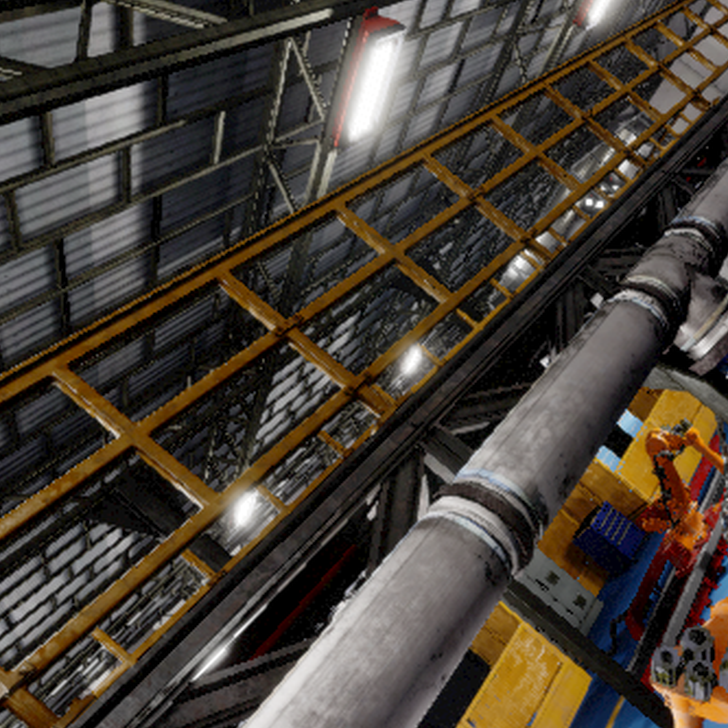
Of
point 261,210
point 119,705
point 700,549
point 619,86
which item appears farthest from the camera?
point 261,210

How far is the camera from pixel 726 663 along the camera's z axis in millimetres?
2642

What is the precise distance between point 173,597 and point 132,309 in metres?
24.4

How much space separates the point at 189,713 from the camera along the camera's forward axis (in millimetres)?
2735

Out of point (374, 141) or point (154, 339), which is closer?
point (154, 339)

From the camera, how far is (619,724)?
8733mm

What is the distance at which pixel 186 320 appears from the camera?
42.2 feet

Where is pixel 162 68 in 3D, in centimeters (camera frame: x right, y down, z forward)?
(-167, -254, 670)

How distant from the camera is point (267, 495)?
770 cm

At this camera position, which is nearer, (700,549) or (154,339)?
(700,549)

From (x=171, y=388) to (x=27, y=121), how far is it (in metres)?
6.72

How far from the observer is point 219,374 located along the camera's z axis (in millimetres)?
3700

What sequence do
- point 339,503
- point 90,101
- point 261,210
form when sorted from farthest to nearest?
point 261,210
point 90,101
point 339,503

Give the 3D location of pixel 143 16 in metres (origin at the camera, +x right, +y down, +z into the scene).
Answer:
(-2.12, -3.47, 7.82)

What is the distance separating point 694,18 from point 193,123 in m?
6.56

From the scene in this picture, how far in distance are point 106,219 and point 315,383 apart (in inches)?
491

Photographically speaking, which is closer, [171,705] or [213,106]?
[171,705]

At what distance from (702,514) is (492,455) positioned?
8.63 meters

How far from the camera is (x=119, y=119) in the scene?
8525 mm

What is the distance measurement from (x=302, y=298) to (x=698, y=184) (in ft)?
28.9

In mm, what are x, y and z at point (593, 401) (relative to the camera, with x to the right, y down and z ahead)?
(1190, 194, 3444)

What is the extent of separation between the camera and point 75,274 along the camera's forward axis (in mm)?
9759

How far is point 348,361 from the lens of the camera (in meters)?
23.2
